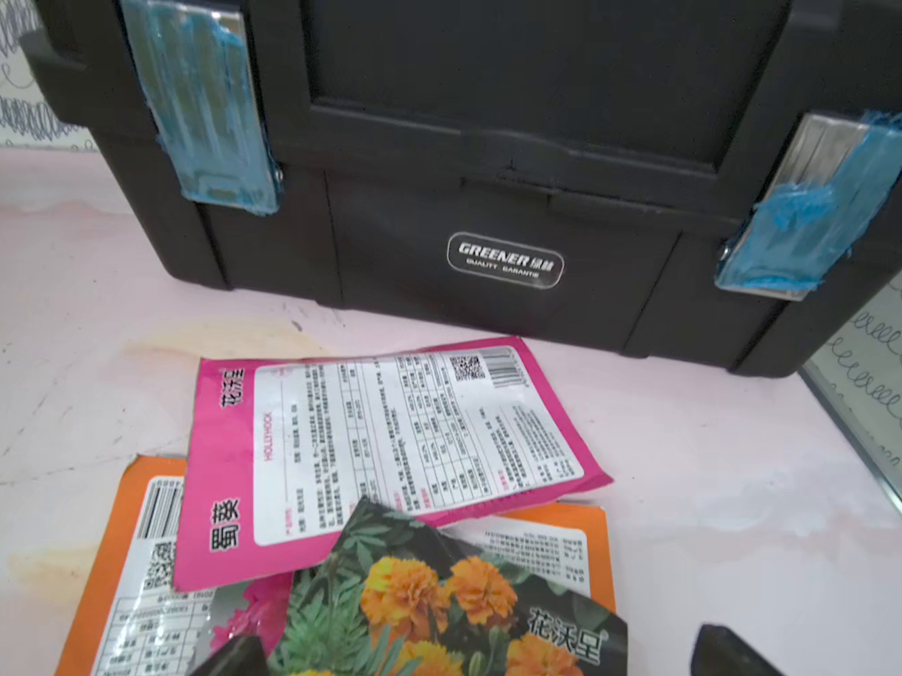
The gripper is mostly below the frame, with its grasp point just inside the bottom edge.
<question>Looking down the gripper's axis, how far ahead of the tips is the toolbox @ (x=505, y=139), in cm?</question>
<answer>Approximately 14.8 cm</answer>
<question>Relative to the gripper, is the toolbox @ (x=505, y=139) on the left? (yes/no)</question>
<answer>No</answer>
